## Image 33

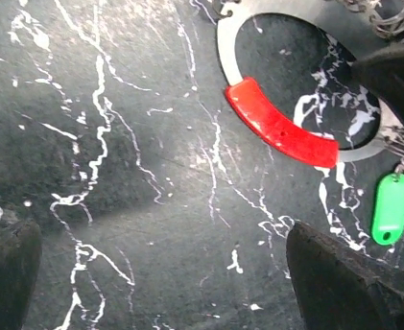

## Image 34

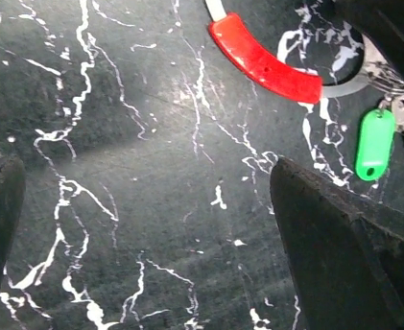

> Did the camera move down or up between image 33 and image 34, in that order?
down
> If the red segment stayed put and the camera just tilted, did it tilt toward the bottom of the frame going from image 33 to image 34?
yes
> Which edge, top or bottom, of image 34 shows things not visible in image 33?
bottom
